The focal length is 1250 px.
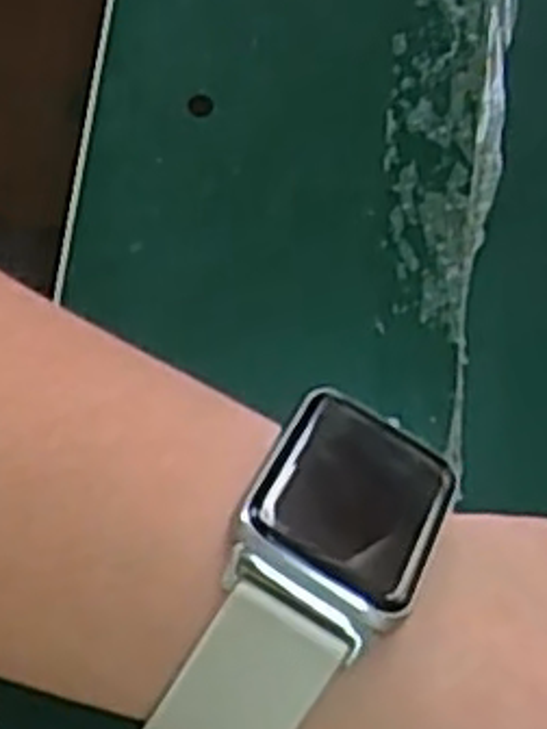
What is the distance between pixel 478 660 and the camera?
0.680 ft

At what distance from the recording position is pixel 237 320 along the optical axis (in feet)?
0.977

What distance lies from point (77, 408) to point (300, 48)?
0.146 m

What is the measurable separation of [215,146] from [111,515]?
0.135m

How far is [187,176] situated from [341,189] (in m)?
0.038

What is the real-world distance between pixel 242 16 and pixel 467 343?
10.3cm

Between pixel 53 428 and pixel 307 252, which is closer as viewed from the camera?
pixel 53 428

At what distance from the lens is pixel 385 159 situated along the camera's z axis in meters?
0.311

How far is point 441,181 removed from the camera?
0.312 meters

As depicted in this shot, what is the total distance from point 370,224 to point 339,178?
14mm

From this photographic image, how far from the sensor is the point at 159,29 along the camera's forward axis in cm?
31.8

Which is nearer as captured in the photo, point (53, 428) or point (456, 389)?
point (53, 428)

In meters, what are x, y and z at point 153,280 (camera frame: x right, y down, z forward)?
(-0.029, -0.020, 0.299)

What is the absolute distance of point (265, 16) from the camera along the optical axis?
32.2cm

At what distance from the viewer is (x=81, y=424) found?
0.685ft

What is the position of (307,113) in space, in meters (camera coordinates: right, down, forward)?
(0.008, -0.063, 0.315)

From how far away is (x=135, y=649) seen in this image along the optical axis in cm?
20.0

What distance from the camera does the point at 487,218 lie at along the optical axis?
1.013ft

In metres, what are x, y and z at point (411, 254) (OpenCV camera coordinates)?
(0.033, -0.027, 0.304)

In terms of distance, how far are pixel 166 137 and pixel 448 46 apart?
7.7 cm
